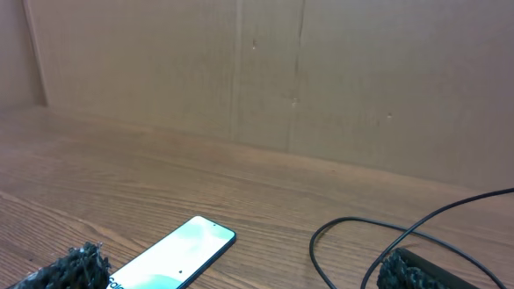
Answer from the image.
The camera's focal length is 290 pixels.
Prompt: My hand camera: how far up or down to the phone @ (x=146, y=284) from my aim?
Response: 178 millimetres down

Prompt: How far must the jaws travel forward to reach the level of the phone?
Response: 146 millimetres

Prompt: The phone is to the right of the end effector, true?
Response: No

